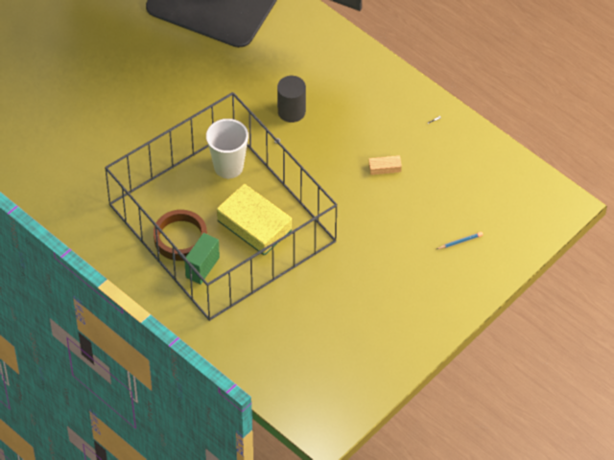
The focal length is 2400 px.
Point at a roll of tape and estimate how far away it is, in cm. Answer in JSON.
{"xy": [176, 218], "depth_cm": 424.5}
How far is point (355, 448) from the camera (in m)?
4.010
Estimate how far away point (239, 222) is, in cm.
420.7
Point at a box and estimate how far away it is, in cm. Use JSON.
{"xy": [202, 257], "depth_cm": 414.1}
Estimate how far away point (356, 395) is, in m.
4.055
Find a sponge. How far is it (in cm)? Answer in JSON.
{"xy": [253, 218], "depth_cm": 421.2}
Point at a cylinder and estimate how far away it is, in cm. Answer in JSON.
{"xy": [292, 99], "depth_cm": 432.1}
